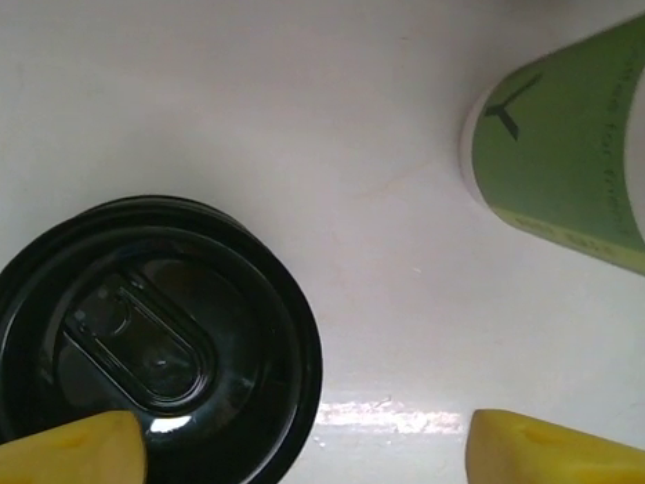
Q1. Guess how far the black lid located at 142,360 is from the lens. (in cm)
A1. 15.5 cm

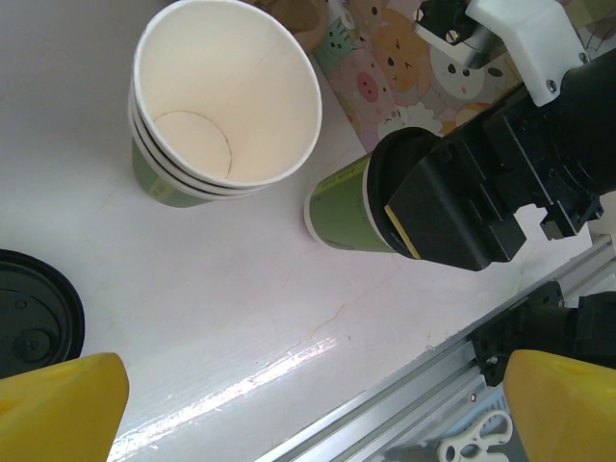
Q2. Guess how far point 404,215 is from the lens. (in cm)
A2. 19.8 cm

